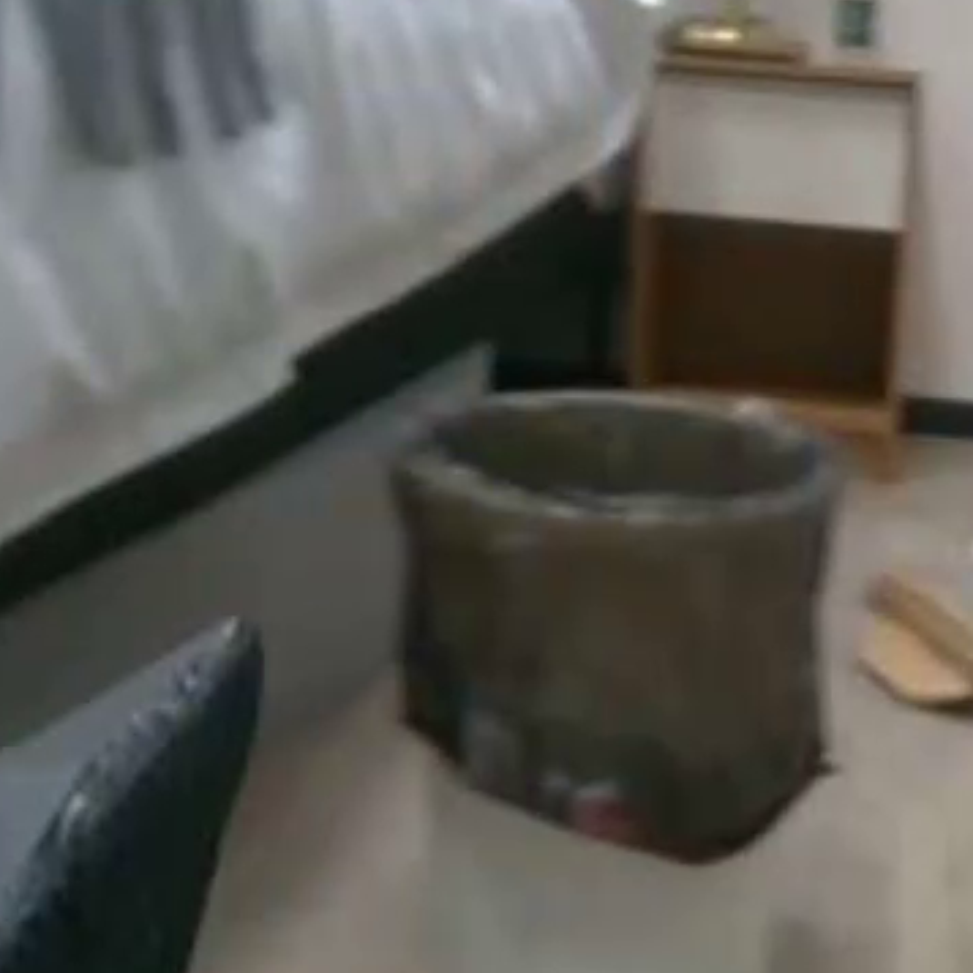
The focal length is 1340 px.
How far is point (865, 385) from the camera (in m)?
1.960
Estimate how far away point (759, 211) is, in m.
1.797
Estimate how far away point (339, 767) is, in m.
1.051
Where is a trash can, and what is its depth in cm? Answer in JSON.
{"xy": [617, 551], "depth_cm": 62.3}
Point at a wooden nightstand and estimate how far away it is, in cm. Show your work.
Pixel: (769, 238)
Edges: (632, 256), (907, 271)
Size in the image = √((907 − 632)² + (271 − 256)²) = 275 px
Actual size ≈ 39.5 cm
Distance = focal length × actual size / size in the image = 1340 × 39.5 / 275 = 192.5 cm
